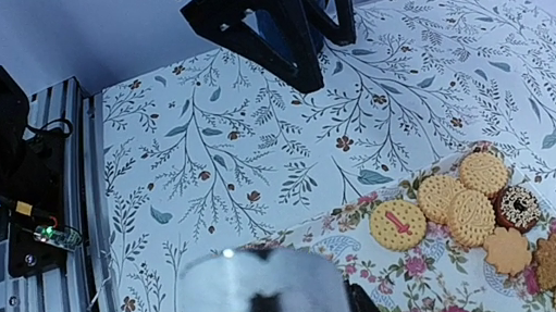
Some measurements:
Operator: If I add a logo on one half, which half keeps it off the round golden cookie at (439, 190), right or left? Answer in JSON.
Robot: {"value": "left"}
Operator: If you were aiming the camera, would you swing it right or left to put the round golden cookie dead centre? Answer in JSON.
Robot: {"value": "right"}
